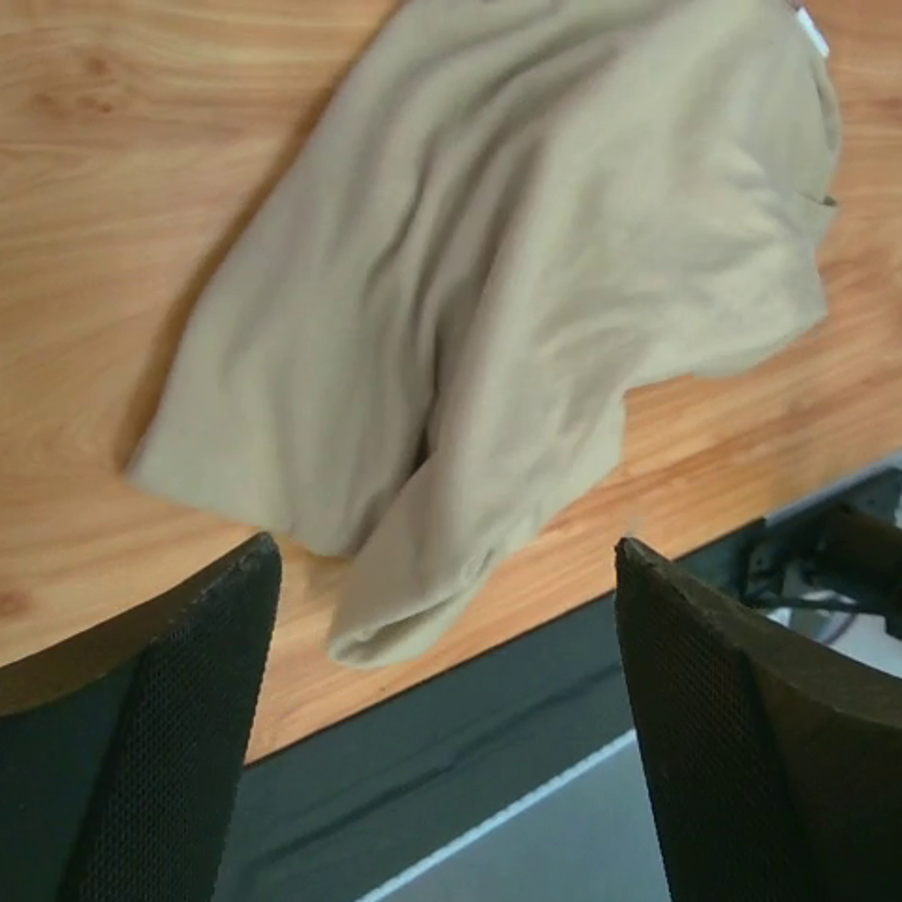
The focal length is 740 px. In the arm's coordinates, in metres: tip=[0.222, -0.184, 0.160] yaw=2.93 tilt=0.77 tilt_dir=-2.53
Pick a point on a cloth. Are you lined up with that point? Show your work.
Cloth: at (553, 205)
Where the gripper would land if lowered straight down: (226, 401)
Gap right in the image ≈ 0.102 m
Gap up in the image ≈ 0.068 m
Image right, in the arm's axes = (cos(yaw), sin(yaw)) = (cos(2.93), sin(2.93)) = (-0.978, 0.210)
Image up, in the arm's axes = (-sin(yaw), cos(yaw)) = (-0.210, -0.978)
Move = gap right * image right + gap up * image up = 0.102 * (-0.978, 0.210) + 0.068 * (-0.210, -0.978) = (-0.114, -0.045) m
Goal = tip + move = (0.222, -0.184) + (-0.114, -0.045) = (0.108, -0.229) m
Length of the move = sqrt((-0.114)^2 + (-0.045)^2) = 0.123 m
Lined up (within 0.02 m)? 0.123 >= 0.02, so no
